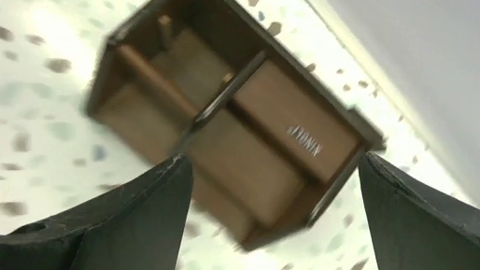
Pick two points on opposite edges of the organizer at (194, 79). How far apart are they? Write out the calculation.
True size ≈ 18.6 cm
Opposite edges: (127, 20), (326, 206)
Size in pixels = √((326 − 127)² + (206 − 20)²) = 272 px
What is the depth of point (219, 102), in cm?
25.2
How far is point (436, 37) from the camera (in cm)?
38.3
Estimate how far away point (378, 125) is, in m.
0.435
